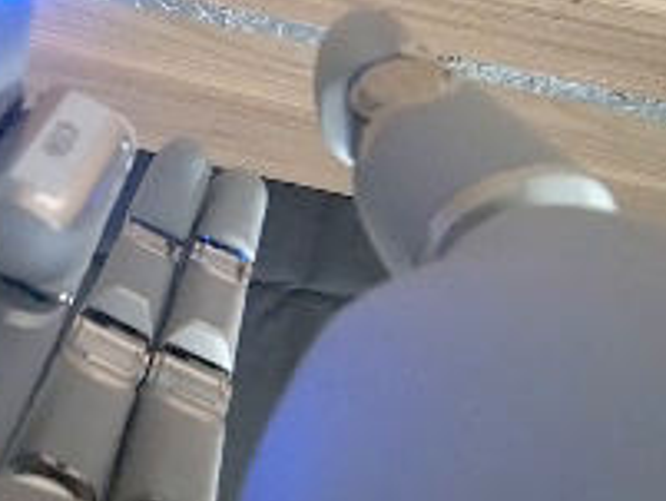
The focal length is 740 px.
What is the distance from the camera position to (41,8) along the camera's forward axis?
0.34 meters

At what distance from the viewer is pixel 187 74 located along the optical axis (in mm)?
409

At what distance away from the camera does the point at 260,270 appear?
61.2 centimetres

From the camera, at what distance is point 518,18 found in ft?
1.06

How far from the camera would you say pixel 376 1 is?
31.6 centimetres

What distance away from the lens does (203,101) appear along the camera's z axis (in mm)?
450

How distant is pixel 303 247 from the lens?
0.62 metres

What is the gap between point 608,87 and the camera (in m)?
0.38
